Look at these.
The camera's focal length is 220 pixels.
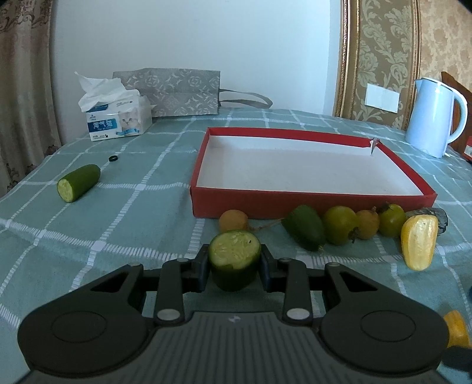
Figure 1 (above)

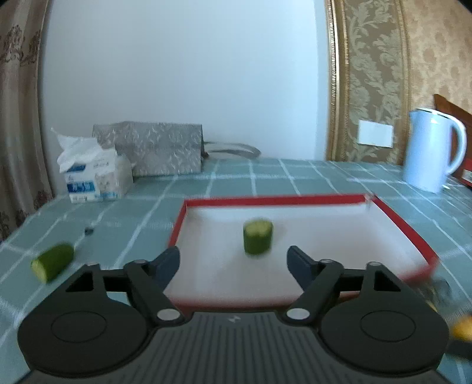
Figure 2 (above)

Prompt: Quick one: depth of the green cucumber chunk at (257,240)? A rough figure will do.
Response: 246 mm

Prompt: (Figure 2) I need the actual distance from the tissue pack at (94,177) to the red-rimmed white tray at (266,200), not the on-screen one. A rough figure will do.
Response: 329 mm

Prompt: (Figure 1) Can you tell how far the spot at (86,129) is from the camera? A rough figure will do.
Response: 849 mm

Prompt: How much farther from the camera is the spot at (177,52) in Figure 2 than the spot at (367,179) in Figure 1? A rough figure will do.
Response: 378 mm

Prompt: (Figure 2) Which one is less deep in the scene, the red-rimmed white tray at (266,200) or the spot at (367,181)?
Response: the red-rimmed white tray at (266,200)

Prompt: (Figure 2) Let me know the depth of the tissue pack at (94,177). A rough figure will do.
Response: 374 mm

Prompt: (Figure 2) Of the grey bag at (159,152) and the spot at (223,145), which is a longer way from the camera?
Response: the spot at (223,145)

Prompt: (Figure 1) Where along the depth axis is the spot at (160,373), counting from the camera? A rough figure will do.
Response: 37 mm

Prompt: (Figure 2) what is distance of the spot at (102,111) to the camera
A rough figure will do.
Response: 742 mm

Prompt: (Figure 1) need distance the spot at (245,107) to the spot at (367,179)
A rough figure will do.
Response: 493 mm

